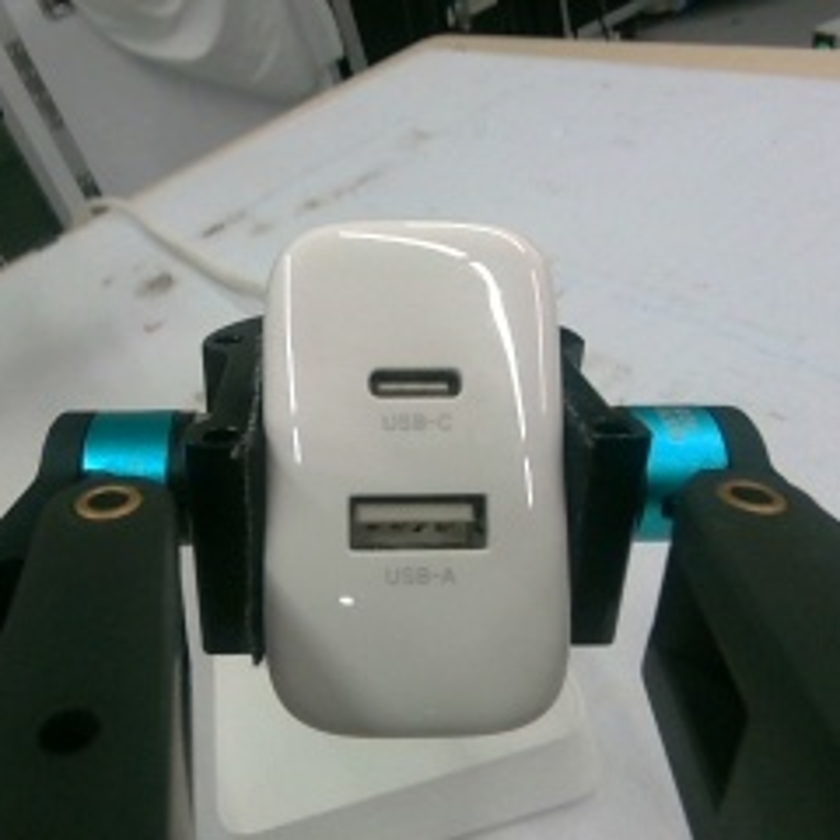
How much length does the white charger have (inches)? Leave out the unit.
2.3

gripper aperture needed for the white charger (inches)? Leave out the unit.
1.3

Compute the depth of the white charger in camera coordinates. [inches] Leave out the unit.
3.4

